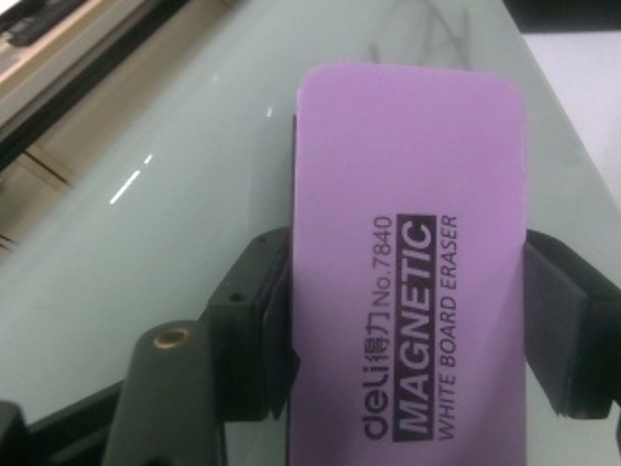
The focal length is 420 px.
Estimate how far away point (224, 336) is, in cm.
6.7
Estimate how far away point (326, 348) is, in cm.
8.0
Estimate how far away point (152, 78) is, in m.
1.370
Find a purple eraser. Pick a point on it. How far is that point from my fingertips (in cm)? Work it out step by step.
Where the fingertips would meet: pixel (397, 261), depth ~ 11.4 cm
Purple eraser: pixel (410, 222), depth ~ 8.3 cm
Ahead = object depth - fingertip depth = 8.3 - 11.4 = -3.1 cm
Right of the fingertips ~ 0.0 cm
Down from the fingertips ~ -1.0 cm
Distance = sqrt(ahead**2 + right**2 + down**2) = sqrt((-3.1)**2 + 0.0**2 + (-1.0)**2) = 3.3 cm
